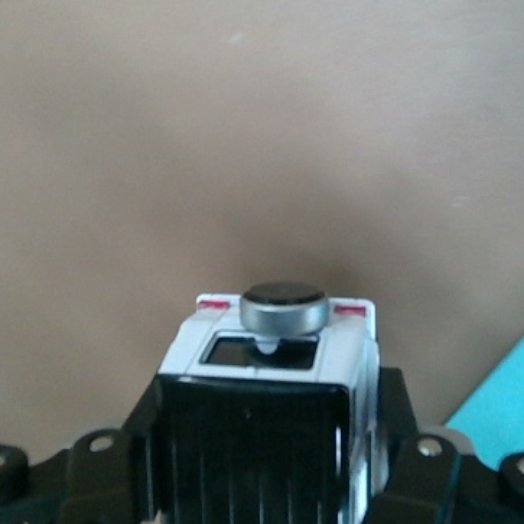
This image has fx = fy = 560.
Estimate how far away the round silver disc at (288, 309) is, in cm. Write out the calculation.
True size ≈ 2.2 cm
Endpoints: (240, 309), (328, 309)
Size in the image = 328 − 240 = 88 px
Distance from the camera = focal length × true size / size in the image = 560 × 2.2 / 88 = 14.0 cm
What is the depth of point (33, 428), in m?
0.279
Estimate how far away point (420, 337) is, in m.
0.263
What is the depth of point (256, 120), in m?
0.247
